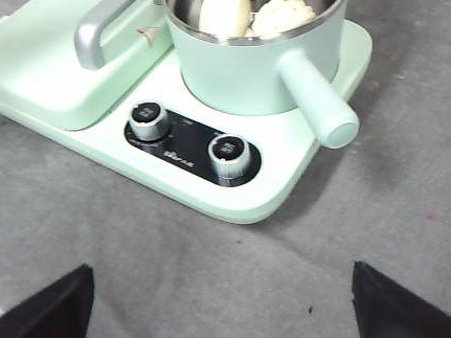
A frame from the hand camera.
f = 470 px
<question>left or right for the ridged bun at (285, 18)
a. right
b. left</question>
<answer>a</answer>
<question>Need the vertical delta between the gripper's pointing axis and the ridged bun at (285, 18) in tool coordinates.
a. down: 4 cm
b. up: 4 cm</question>
<answer>b</answer>
<question>By how much should the gripper move forward to bring its tips level with the ridged bun at (285, 18)?
a. 57 cm
b. 102 cm
c. 18 cm
d. 32 cm</question>
<answer>d</answer>
<question>up or down in the cam view to aim at the smooth bun at (225, 10)
a. up
b. down</question>
<answer>a</answer>
<question>How far ahead, along the approach direction, is the smooth bun at (225, 10) from the gripper fingers?
a. 51 cm
b. 21 cm
c. 33 cm
d. 14 cm</question>
<answer>c</answer>
